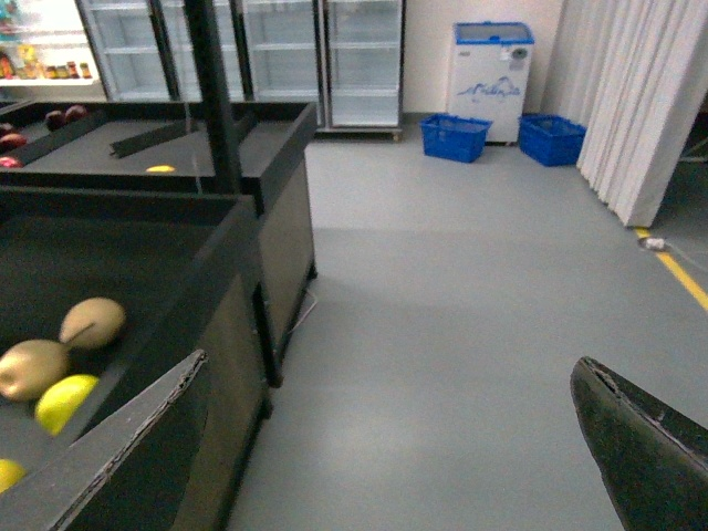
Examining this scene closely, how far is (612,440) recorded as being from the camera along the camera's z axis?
0.281 ft

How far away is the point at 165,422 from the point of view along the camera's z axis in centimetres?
7.9

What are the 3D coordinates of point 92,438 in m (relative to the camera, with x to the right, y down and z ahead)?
(-0.043, 0.027, 0.071)

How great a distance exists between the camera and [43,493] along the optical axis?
6.1 cm

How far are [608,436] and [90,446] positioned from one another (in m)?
0.094

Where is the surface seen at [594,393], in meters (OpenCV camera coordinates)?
(0.050, 0.026, 0.091)

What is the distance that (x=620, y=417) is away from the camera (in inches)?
3.28

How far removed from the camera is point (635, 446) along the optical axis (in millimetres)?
80

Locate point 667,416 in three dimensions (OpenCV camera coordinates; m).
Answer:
(0.055, 0.026, 0.077)

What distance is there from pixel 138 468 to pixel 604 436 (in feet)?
0.287

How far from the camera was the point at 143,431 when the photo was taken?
0.073m

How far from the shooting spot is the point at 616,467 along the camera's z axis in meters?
0.085

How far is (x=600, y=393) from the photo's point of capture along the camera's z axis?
0.293ft

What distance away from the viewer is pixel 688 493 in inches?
2.73
